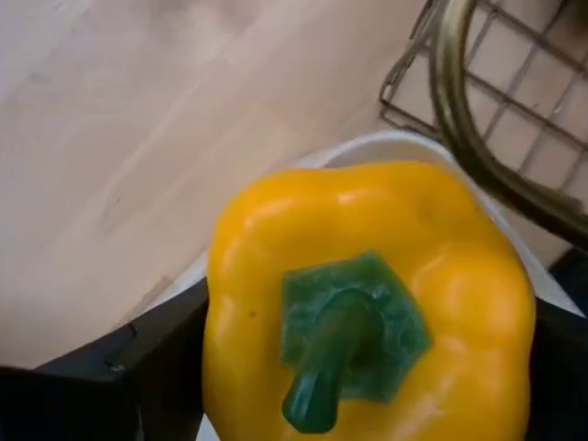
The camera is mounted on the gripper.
> Is the white tray seen at (398, 146) left or right of the gripper, and by how much? Reply in plain English.
Seen from the wrist camera, the white tray seen at (398, 146) is offset from the fingertips by 0.030 m to the right.
> Along the gripper's forward direction, how far do the fingertips have left to the white tray seen at (398, 146)? Reply in plain English.
Projected onto the approach axis, the distance from the fingertips to the white tray seen at (398, 146) comes to 0.073 m.
> how far to the yellow pepper seen at (370, 298) from the fingertips
Reply in plain English.
From the fingertips, the distance to the yellow pepper seen at (370, 298) comes to 0.035 m.
